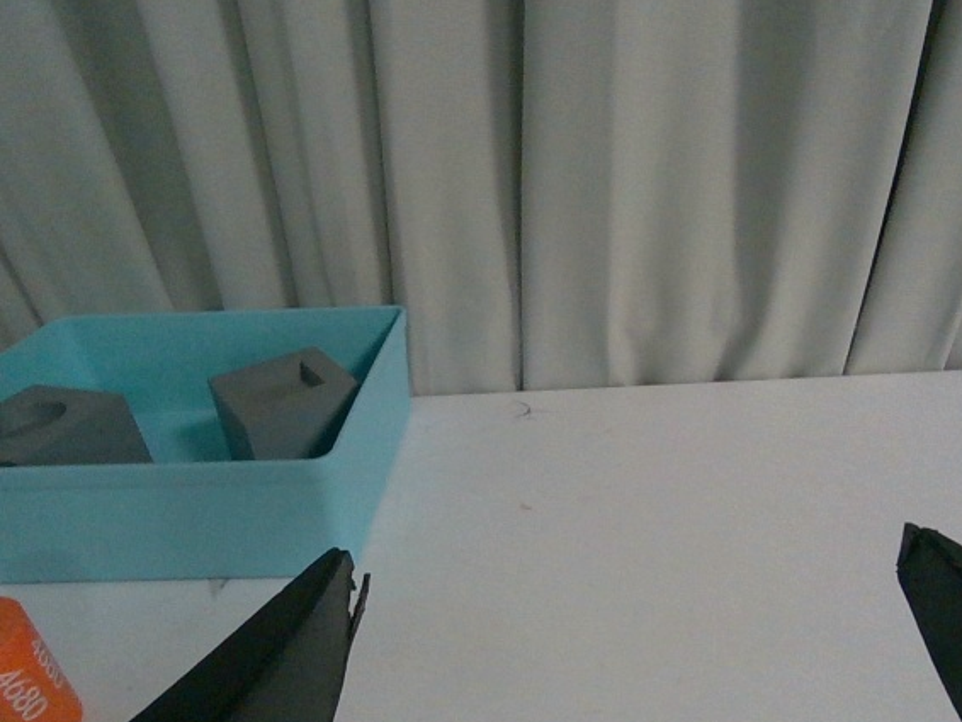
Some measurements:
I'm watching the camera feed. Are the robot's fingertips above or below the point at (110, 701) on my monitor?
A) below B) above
B)
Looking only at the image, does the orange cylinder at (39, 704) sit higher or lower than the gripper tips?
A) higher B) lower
B)
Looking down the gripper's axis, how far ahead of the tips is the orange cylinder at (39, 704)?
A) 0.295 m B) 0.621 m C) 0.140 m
C)
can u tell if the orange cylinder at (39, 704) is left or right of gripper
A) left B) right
A)
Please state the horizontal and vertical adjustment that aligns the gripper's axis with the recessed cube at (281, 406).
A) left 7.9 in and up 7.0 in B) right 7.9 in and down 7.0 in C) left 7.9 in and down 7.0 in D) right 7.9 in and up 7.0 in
C)
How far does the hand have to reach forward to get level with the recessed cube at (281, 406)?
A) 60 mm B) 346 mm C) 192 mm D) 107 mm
B)
